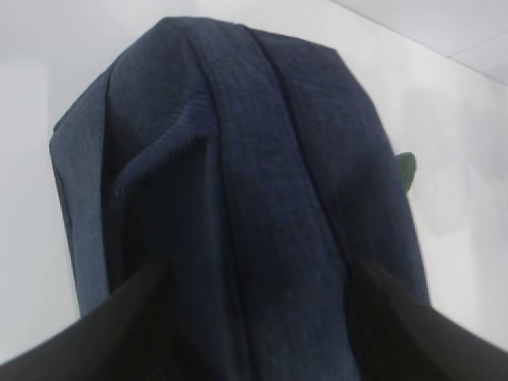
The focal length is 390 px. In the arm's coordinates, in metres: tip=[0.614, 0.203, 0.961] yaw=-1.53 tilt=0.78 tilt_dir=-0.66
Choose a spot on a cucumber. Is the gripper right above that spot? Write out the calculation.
Cucumber: at (406, 168)
Spot straight below the gripper: (112, 265)
Gap right in the image ≈ 0.319 m
Gap up in the image ≈ 0.109 m
Image right, in the arm's axes = (cos(yaw), sin(yaw)) = (cos(-1.53), sin(-1.53)) = (0.041, -0.999)
Image up, in the arm's axes = (-sin(yaw), cos(yaw)) = (0.999, 0.041)
Move = gap right × image right + gap up × image up = 0.319 × (0.041, -0.999) + 0.109 × (0.999, 0.041) = (0.122, -0.314) m
Target = tip + move = (0.614, 0.203) + (0.122, -0.314) = (0.736, -0.111) m
Distance to move = √(0.122² + (-0.314)²) = 0.337 m
Lined up (within 0.02 m)? 0.337 ≥ 0.02, so no
